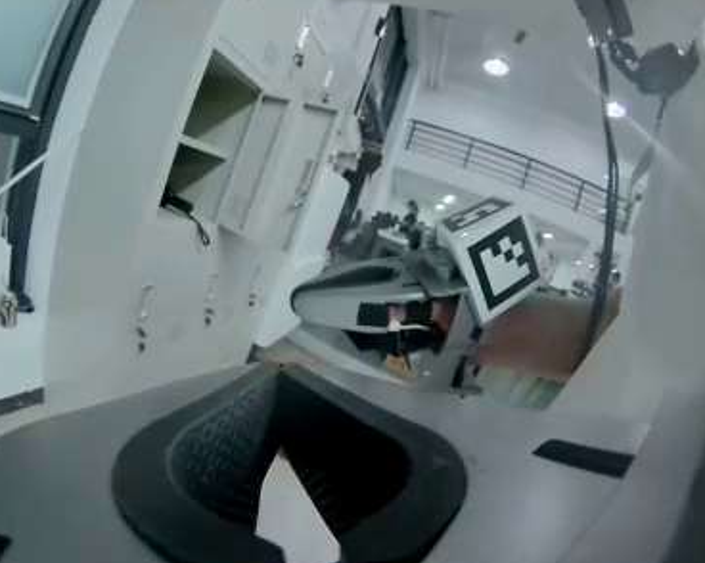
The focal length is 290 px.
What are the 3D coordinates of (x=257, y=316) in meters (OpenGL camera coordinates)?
(-0.453, -0.184, -1.374)

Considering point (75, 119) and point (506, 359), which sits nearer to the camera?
point (506, 359)

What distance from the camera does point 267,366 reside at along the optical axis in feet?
0.34

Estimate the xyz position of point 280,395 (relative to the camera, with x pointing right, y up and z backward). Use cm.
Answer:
(-2.5, -4.3, -10.4)

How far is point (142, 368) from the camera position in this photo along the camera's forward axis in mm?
715

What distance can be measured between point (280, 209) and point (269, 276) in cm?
60.8

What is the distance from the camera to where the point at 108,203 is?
0.52 meters

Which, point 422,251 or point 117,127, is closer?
point 422,251

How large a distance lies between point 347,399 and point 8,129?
121.8 cm

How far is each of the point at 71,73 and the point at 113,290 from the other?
81.2 cm

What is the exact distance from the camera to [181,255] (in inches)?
26.42

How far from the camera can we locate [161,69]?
0.44 metres

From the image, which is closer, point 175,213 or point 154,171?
point 154,171

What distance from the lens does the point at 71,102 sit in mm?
518

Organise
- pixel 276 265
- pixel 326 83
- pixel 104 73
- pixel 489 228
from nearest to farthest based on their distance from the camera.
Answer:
pixel 489 228, pixel 104 73, pixel 326 83, pixel 276 265

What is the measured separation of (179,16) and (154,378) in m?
1.06

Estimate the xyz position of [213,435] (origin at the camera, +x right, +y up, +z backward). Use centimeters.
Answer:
(-3.6, -4.5, -7.2)

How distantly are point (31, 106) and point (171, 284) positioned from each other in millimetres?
841

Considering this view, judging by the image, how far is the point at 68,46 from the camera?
44.4cm

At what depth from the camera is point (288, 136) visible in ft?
2.29

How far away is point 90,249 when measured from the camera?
1.814 feet

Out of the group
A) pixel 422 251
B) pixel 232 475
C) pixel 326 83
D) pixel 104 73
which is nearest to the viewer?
pixel 232 475

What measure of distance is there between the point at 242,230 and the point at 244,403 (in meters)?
0.75
